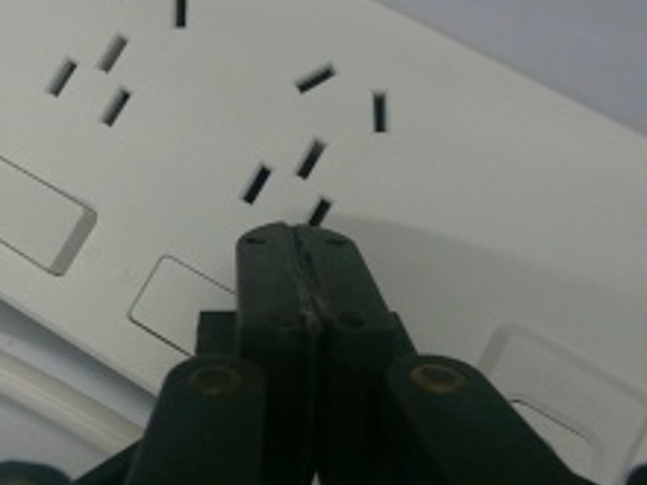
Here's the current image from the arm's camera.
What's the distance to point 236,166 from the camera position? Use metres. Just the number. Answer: 0.116
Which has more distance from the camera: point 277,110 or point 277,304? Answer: point 277,110
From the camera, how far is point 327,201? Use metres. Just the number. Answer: 0.117
